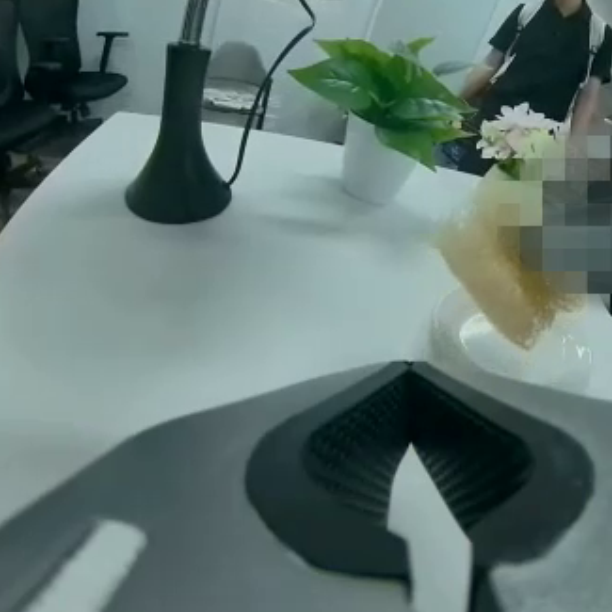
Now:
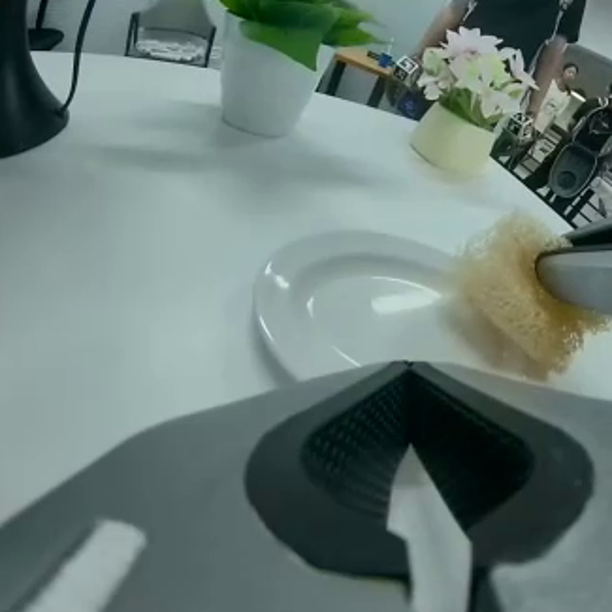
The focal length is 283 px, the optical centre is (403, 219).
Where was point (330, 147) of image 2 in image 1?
[422, 210]
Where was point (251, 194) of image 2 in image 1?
[388, 254]
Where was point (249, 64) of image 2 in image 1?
[373, 153]
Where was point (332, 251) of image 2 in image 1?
[454, 293]
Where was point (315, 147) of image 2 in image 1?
[412, 211]
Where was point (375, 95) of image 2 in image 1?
hidden
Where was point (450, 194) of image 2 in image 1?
hidden
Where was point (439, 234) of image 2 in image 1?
hidden
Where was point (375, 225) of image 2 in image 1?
hidden
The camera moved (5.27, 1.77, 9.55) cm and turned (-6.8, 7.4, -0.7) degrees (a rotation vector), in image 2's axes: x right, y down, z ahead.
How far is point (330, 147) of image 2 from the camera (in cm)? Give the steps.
In image 1: (422, 210)
Lens distortion: small
Without the rotation = (422, 210) rotated by (6.8, -7.4, 0.7) degrees = (386, 176)
Disparity in x = 386 - 330 = 56 px
Pixels from centre = 386 - 403 = -17 px
Depth = (focal length · move right - pixels from centre · move ahead) / disparity = (283 · 5.27 - (-17) · 9.55) / 56 = (1491.41 - (-162.35)) / 56 = 1653.76 / 56 = 29.5 cm
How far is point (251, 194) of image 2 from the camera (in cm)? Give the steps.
In image 1: (388, 254)
Lens distortion: too large to triangulate
Estimated depth ≈ 17.9 cm
